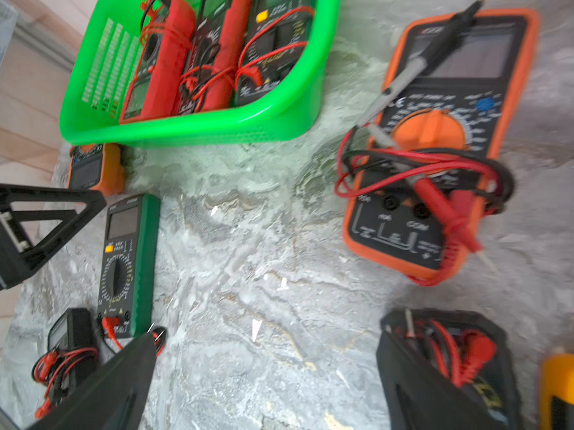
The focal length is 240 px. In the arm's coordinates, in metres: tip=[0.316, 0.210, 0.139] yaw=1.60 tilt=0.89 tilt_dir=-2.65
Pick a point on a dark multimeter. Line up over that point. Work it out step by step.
Dark multimeter: pixel (127, 271)
Where the gripper would land: (342, 320)
Error right in the picture ~ -0.257 m
Error up in the picture ~ 0.044 m
Picture right, in the arm's axes = (cos(yaw), sin(yaw)) = (cos(1.60), sin(1.60)) = (-0.029, 1.000)
Picture up, in the arm's axes = (-sin(yaw), cos(yaw)) = (-1.000, -0.029)
Move = error right * picture right + error up * picture up = -0.257 * (-0.029, 1.000) + 0.044 * (-1.000, -0.029) = (-0.037, -0.258) m
Target = tip + move = (0.316, 0.210) + (-0.037, -0.258) = (0.279, -0.048) m
Length of the move = sqrt((-0.037)**2 + (-0.258)**2) = 0.261 m
Lined up already (within 0.02 m)? 0.261 >= 0.02, so no
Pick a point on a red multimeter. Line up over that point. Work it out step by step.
Red multimeter: pixel (151, 99)
Where the gripper would land: (342, 320)
Error right in the picture ~ -0.198 m
Error up in the picture ~ 0.234 m
Picture right, in the arm's axes = (cos(yaw), sin(yaw)) = (cos(1.60), sin(1.60)) = (-0.029, 1.000)
Picture up, in the arm's axes = (-sin(yaw), cos(yaw)) = (-1.000, -0.029)
Move = error right * picture right + error up * picture up = -0.198 * (-0.029, 1.000) + 0.234 * (-1.000, -0.029) = (-0.228, -0.205) m
Target = tip + move = (0.316, 0.210) + (-0.228, -0.205) = (0.088, 0.005) m
Length of the move = sqrt((-0.228)**2 + (-0.205)**2) = 0.307 m
Lined up already (within 0.02 m)? 0.307 >= 0.02, so no
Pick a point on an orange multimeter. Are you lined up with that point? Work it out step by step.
Orange multimeter: pixel (96, 171)
Where the gripper would land: (342, 320)
Error right in the picture ~ -0.338 m
Error up in the picture ~ 0.183 m
Picture right, in the arm's axes = (cos(yaw), sin(yaw)) = (cos(1.60), sin(1.60)) = (-0.029, 1.000)
Picture up, in the arm's axes = (-sin(yaw), cos(yaw)) = (-1.000, -0.029)
Move = error right * picture right + error up * picture up = -0.338 * (-0.029, 1.000) + 0.183 * (-1.000, -0.029) = (-0.173, -0.343) m
Target = tip + move = (0.316, 0.210) + (-0.173, -0.343) = (0.143, -0.133) m
Length of the move = sqrt((-0.173)**2 + (-0.343)**2) = 0.384 m
Lined up (within 0.02 m)? 0.384 >= 0.02, so no
